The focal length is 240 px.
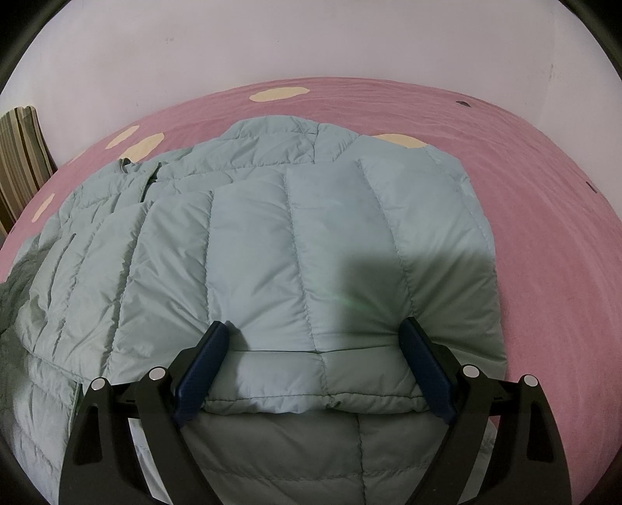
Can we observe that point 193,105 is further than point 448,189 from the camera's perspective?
Yes

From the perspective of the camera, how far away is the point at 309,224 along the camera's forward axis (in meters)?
0.128

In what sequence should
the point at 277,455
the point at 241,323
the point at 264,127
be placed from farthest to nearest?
the point at 264,127, the point at 241,323, the point at 277,455

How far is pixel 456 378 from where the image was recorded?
2.46 inches

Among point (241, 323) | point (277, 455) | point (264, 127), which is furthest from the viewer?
point (264, 127)

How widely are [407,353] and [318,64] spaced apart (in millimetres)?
550

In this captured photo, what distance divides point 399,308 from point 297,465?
0.270 ft

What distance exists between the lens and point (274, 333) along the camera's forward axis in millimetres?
102

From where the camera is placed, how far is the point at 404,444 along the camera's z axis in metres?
0.074

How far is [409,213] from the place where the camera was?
0.126 meters

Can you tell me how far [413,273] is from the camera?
111mm

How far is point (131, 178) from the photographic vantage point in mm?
202

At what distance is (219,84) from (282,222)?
1.684ft

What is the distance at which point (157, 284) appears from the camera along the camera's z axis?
0.379ft

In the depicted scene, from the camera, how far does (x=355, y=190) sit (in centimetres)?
14.2

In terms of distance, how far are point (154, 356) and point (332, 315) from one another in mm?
91

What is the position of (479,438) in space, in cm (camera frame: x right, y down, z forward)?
(4.1, 4.4, 3.7)

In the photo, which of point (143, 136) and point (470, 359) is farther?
point (143, 136)

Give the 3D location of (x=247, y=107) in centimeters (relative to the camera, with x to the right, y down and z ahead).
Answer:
(-11.1, -25.5, 32.3)

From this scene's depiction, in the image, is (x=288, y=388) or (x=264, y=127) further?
(x=264, y=127)

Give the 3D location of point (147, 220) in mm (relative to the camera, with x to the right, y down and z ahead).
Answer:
(-122, -31, 143)

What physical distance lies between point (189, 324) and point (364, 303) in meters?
0.084

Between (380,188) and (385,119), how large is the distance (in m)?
0.206
